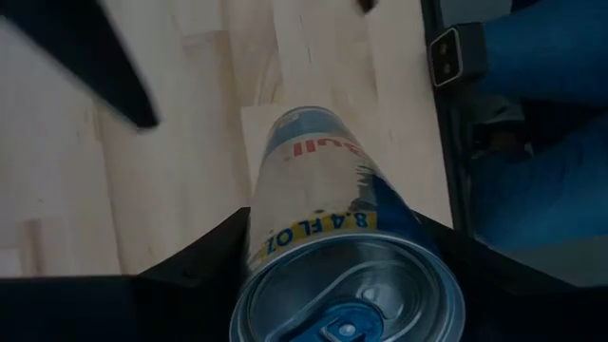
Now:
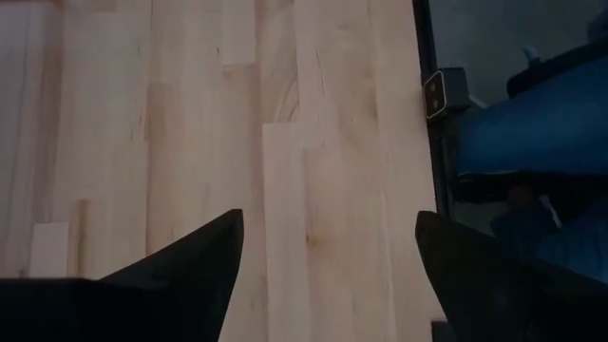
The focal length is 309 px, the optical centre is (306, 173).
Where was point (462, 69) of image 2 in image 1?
[479, 25]
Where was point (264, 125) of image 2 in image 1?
[243, 109]
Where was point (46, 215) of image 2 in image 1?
out of view
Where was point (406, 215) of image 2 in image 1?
[415, 201]
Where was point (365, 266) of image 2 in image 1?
hidden
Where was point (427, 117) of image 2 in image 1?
[436, 85]
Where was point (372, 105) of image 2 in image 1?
[370, 75]
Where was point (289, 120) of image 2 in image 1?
[272, 101]
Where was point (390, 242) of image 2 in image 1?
hidden
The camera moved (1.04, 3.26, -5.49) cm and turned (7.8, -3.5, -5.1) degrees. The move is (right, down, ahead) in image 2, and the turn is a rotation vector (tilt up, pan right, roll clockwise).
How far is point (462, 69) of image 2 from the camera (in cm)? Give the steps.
Same point in image 1: (479, 25)
Lens distortion: small
Without the rotation = (479, 25) rotated by (-7.8, 3.5, 5.1) degrees = (506, 86)
Parallax in x = 506 − 462 = 44 px
Pixels from centre = 506 − 306 = 200 px
Depth = (focal length × move right − pixels from centre × move ahead) ÷ parallax = (309 × 1.04 − 200 × (-5.49)) ÷ 44 = (321.36 − (-1098)) ÷ 44 = 1419.36 ÷ 44 = 32.3 cm
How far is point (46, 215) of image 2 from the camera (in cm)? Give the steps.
Same point in image 1: out of view, so can't triangulate
Depth ≈ 35.6 cm
